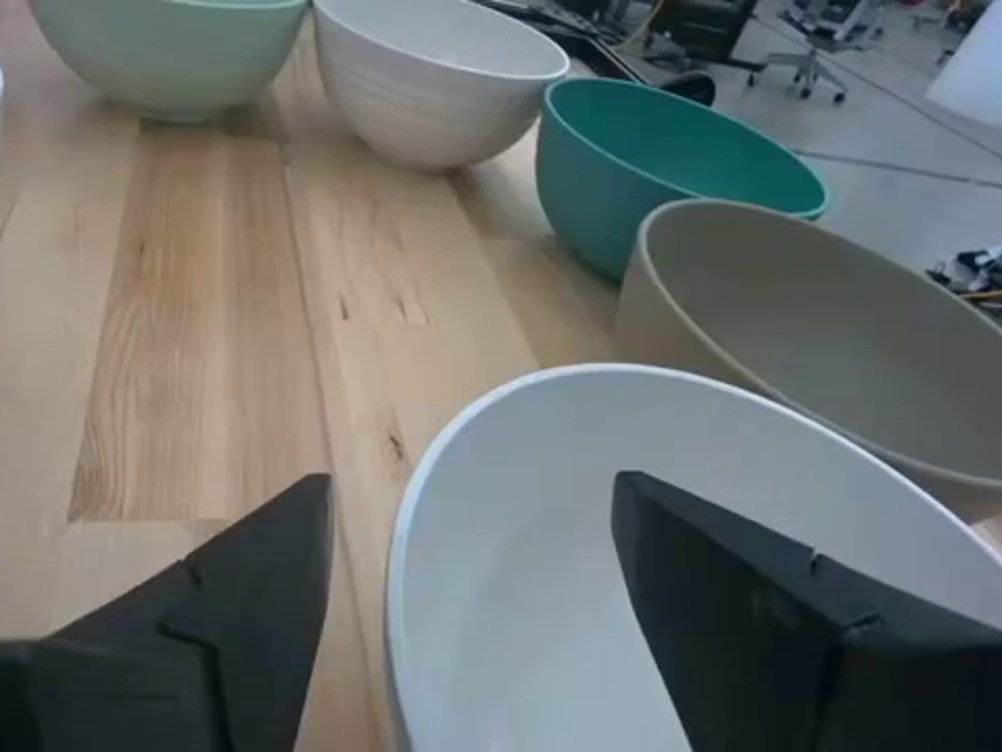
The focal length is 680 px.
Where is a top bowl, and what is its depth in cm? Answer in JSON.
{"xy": [520, 659], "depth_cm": 17.6}
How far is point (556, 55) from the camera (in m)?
0.404
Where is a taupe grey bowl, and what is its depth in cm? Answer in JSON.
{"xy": [767, 306], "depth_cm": 28.8}
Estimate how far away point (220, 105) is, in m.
0.368
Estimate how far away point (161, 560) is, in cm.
18.7
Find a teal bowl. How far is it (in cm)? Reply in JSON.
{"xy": [641, 149], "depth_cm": 40.3}
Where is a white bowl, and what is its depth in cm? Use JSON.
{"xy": [437, 69], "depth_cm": 33.1}
